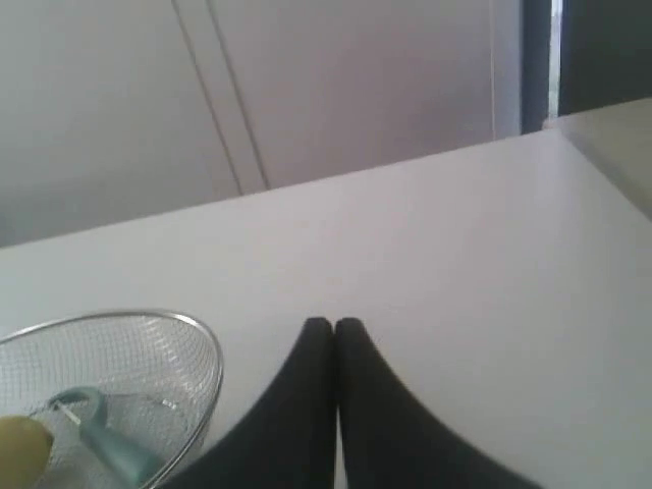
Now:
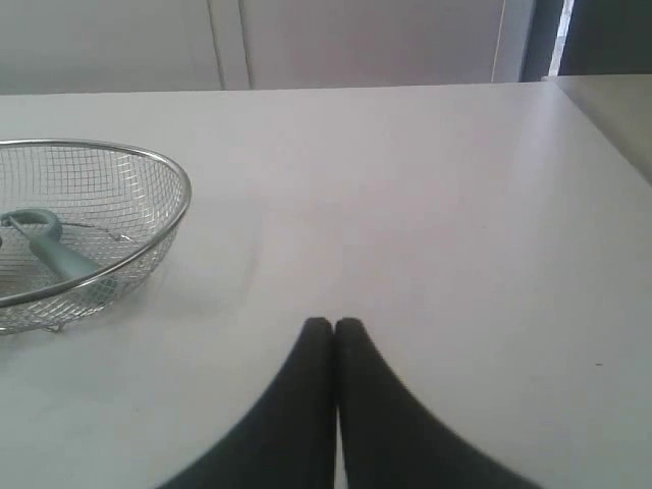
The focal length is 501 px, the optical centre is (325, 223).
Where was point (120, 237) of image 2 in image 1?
[162, 404]
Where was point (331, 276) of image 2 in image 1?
hidden
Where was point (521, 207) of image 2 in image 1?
[551, 296]
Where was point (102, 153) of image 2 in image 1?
[133, 320]
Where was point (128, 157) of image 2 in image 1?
[158, 321]
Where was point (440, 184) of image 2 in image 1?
[465, 281]
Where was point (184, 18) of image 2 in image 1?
[187, 127]
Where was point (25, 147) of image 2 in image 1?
[61, 328]
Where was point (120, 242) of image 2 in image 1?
[163, 411]
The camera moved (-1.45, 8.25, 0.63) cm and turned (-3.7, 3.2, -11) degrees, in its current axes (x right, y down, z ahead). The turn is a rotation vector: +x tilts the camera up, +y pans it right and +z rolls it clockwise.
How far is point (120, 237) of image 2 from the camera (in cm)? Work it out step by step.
Same point in image 1: (162, 404)
Lens distortion: small
Corrected for the turn = (162, 404) rotated by (3.7, -3.2, 11) degrees = (105, 335)
Shift in y = 335 - 237 = 98 px
Pixels from centre = 335 - 223 = 112 px
Depth = (focal length × move down - pixels from centre × move ahead) / shift = (501 × 8.25 - 112 × 0.63) / 98 = (4133.25 - 70.56) / 98 = 4062.69 / 98 = 41.5 cm
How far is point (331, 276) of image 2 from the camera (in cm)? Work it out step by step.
Same point in image 1: hidden, so can't triangulate
Depth ≈ 37.5 cm
